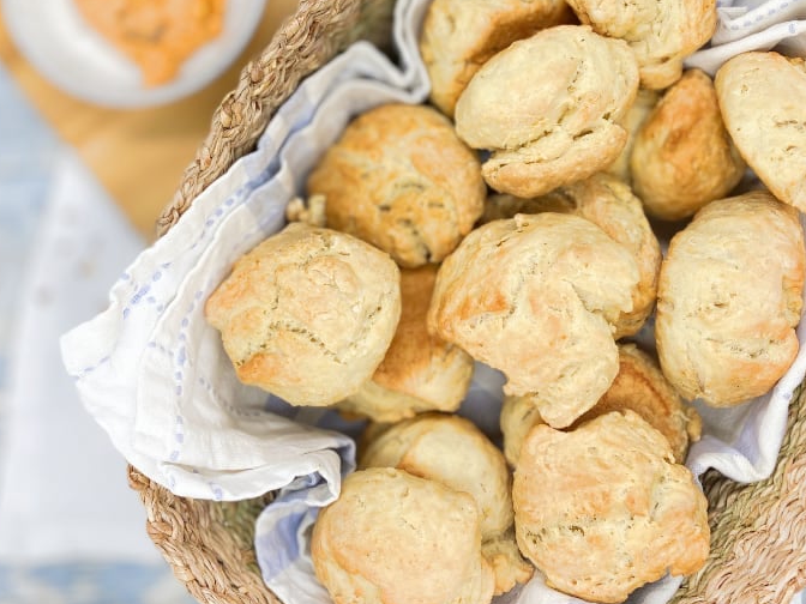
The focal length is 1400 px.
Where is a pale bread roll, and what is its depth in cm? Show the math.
Location: (732, 299)
Opposite edges: (708, 402), (758, 191)
Size in pixels = sqrt((758 - 708)^2 + (402 - 191)^2) = 217 px
Real size: about 7.1 cm
Depth = focal length * real size / size in pixels = 1400 * 7.1 / 217 = 45.8 cm
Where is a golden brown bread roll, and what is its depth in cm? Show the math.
Location: (537, 307)
Opposite edges: (473, 233), (607, 386)
Size in pixels = sqrt((607 - 473)^2 + (386 - 233)^2) = 203 px
Real size: about 6.6 cm
Depth = focal length * real size / size in pixels = 1400 * 6.6 / 203 = 45.5 cm
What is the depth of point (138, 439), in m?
0.46
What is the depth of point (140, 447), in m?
0.46
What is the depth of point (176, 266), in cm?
47.0
